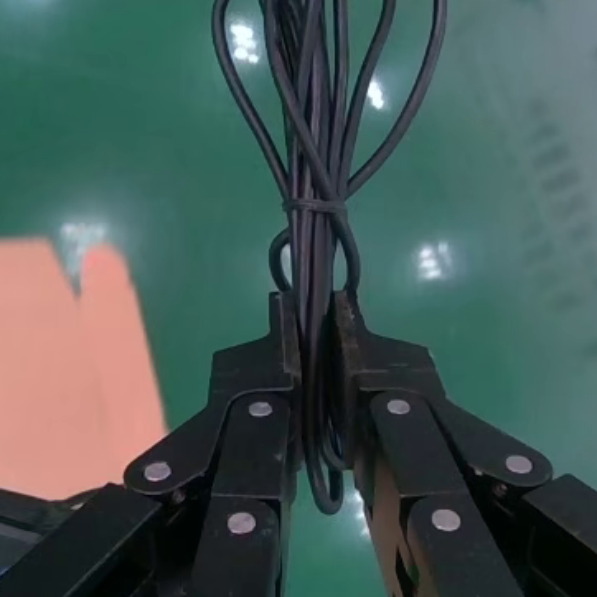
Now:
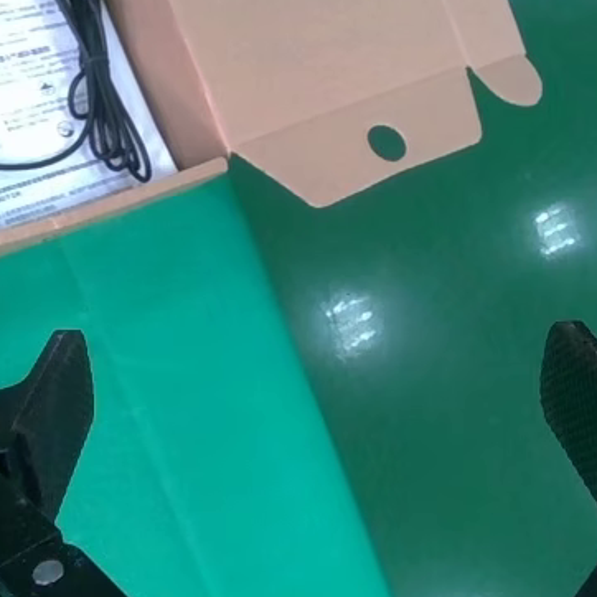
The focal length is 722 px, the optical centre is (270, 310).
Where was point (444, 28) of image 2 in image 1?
hidden
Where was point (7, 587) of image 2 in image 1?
on the gripper
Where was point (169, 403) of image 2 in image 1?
out of view
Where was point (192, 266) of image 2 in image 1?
out of view
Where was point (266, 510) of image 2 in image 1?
out of view
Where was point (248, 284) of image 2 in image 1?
out of view
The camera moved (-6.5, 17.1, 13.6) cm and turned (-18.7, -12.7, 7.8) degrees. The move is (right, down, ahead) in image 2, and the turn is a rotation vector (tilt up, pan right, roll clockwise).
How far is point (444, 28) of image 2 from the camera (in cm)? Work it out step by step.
Match in image 1: hidden, so can't triangulate
Depth ≈ 42.2 cm
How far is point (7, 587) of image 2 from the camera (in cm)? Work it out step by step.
Match in image 1: it moves with the camera, so can't triangulate
Depth ≈ 7.9 cm
